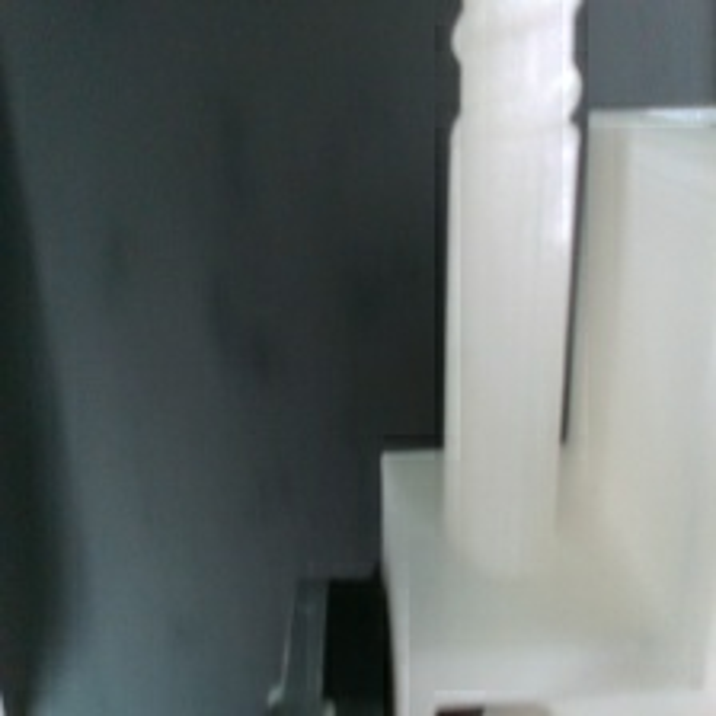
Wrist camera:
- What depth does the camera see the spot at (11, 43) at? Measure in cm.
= 14.1
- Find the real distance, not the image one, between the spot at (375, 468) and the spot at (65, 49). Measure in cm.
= 11.1
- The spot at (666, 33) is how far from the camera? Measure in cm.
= 14.1
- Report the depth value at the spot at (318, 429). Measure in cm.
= 15.3
